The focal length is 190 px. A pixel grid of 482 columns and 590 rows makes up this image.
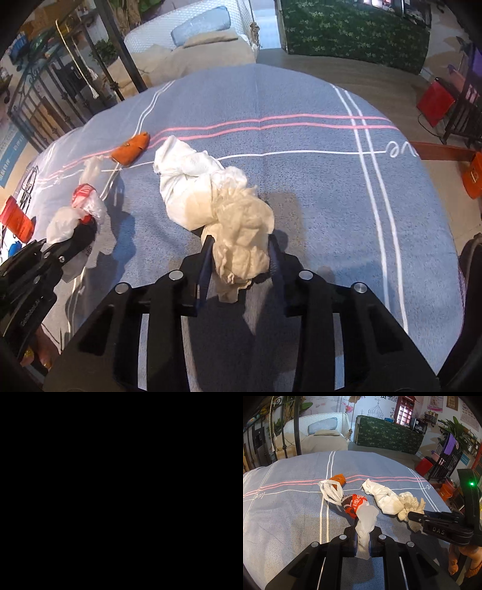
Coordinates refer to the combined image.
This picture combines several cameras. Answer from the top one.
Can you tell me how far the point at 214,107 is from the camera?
0.227 metres

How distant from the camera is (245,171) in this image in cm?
16.4

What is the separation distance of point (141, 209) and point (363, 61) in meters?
2.277

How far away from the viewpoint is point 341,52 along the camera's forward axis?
126.2cm

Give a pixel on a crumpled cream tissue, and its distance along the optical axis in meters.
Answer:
[241,229], 0.104 meters

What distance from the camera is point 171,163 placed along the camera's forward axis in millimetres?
162

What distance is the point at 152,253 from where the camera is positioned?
0.140m

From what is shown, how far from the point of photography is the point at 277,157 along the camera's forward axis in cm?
16.4

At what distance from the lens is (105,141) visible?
26.9cm

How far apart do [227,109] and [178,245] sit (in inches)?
6.77

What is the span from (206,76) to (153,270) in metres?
0.328

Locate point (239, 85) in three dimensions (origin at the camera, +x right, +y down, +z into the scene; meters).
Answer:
(-0.005, -0.168, 0.248)

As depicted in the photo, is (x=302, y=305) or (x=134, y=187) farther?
(x=134, y=187)

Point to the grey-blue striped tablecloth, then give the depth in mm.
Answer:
[301,181], 147 mm

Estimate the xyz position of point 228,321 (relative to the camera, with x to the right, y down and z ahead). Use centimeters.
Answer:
(-1.0, 8.4, 10.4)

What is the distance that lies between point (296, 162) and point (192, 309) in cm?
13.9

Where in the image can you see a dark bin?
(473, 257)

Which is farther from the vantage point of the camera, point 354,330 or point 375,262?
point 375,262

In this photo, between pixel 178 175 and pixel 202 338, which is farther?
pixel 178 175

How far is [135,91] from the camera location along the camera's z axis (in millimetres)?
961
